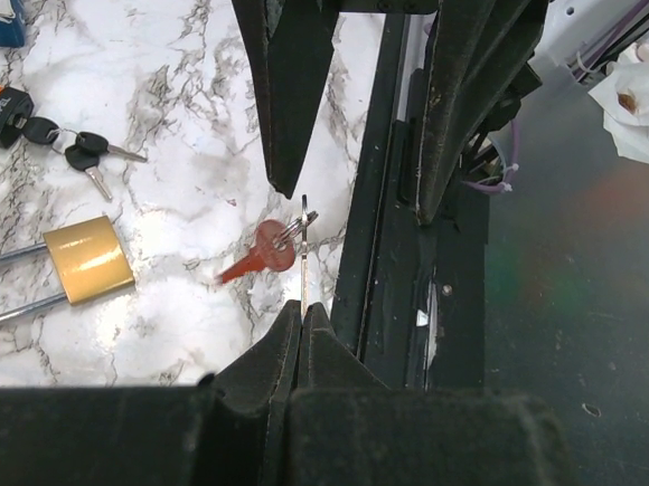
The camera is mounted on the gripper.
Q1. How far apart are the surface at (142, 316) and the surface at (228, 392) in real space, point to point?
A1. Approximately 27.5 cm

Q2. Which is further into the scene, the surface at (228, 392) or the surface at (468, 248)?
A2. The surface at (468, 248)

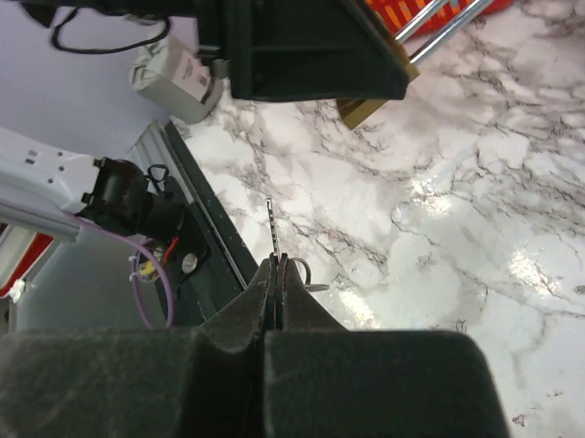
Q3. How far apart are the surface at (270, 198) and the surface at (533, 344) in real space, point to point?
A3. Approximately 31.0 cm

Q4. Which is further into the scene, the surface at (338, 416) or the surface at (328, 177)?
A4. The surface at (328, 177)

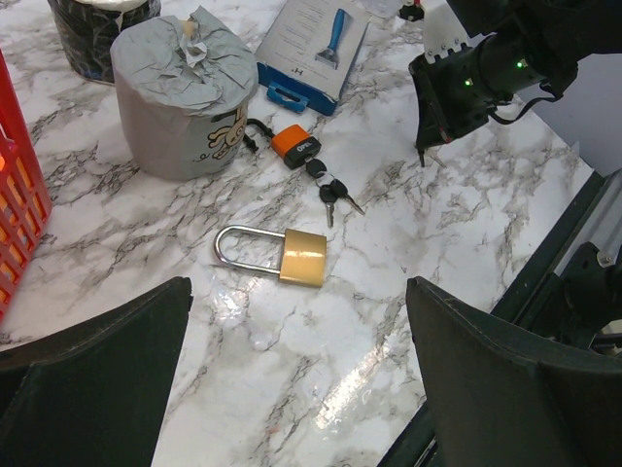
Q5. How far apart are the surface at (125, 449) and the surface at (85, 375) in real space, point to point?
A5. Approximately 3.1 cm

Q6. Which is further into the scene, the surface at (125, 449) or the surface at (554, 111)?
A6. The surface at (554, 111)

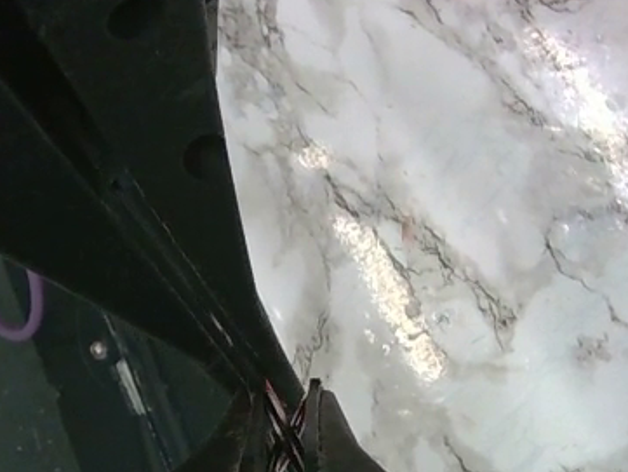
Q7. How far apart are the surface at (526, 46) and the surface at (486, 195) in real space, point to point?
A7. Approximately 7.4 cm

Q8. Which is further into the scene, the surface at (164, 338) or the surface at (84, 75)?
A8. The surface at (164, 338)

